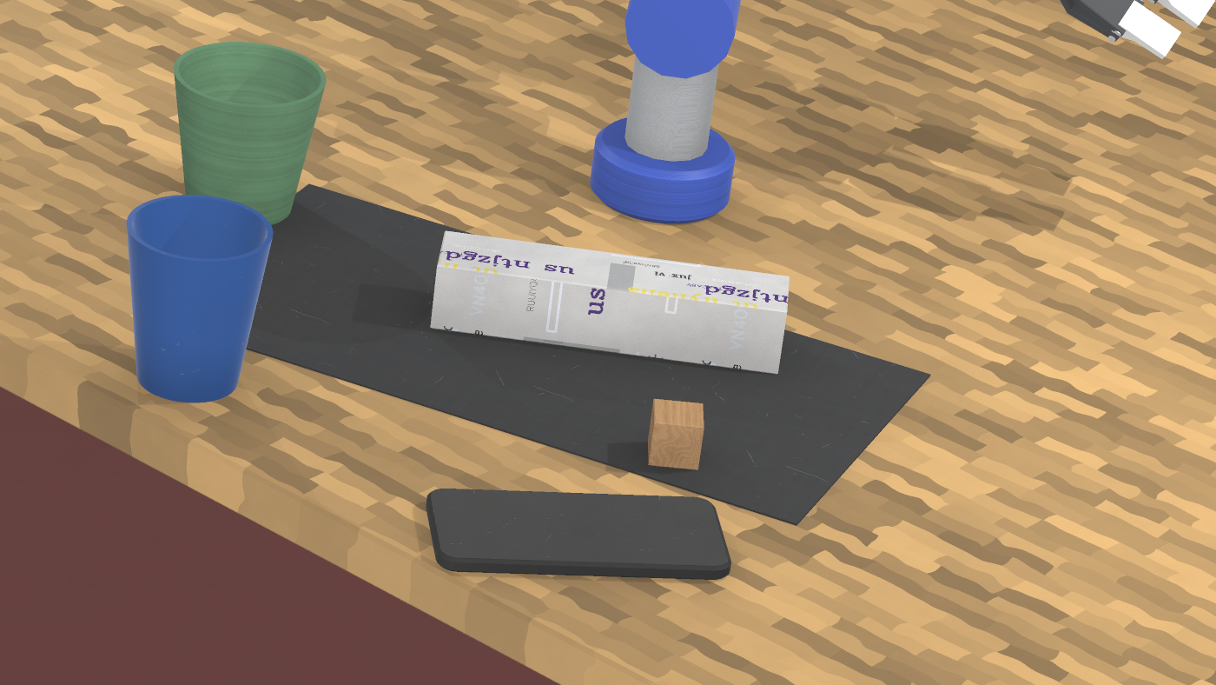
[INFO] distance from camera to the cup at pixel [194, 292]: 8.1 ft
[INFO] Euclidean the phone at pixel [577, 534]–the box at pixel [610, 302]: 0.7 ft
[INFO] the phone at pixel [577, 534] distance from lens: 8.0 ft
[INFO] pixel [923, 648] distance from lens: 7.8 ft
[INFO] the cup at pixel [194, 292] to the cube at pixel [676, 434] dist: 0.9 ft
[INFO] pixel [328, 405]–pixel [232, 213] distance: 0.4 ft
